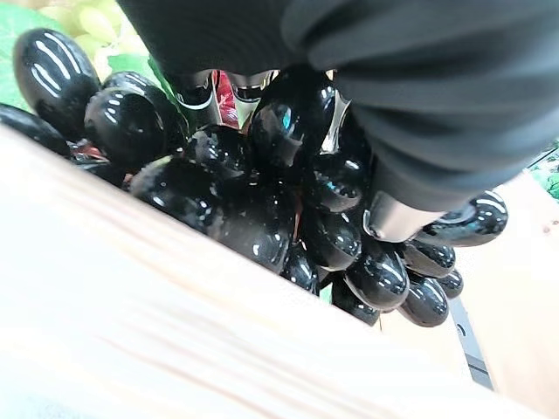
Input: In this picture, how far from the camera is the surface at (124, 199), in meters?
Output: Roughly 0.062 m.
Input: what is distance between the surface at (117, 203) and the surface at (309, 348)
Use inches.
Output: Close to 2.1 in.
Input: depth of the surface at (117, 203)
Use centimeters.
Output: Maybe 6.0 cm.
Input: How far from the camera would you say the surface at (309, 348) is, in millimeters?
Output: That's 64 mm.
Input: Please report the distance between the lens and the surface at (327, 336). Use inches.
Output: About 2.6 in.
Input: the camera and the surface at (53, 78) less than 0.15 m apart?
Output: yes
